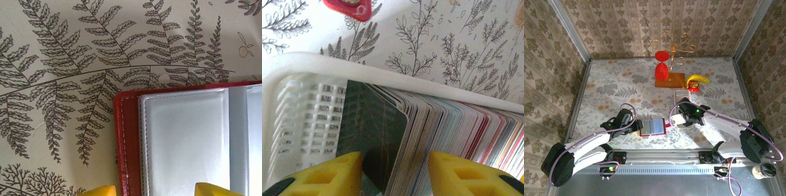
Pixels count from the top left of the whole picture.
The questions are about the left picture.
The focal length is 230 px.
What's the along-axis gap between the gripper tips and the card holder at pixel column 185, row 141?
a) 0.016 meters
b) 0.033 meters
b)

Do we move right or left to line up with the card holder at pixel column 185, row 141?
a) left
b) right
b)

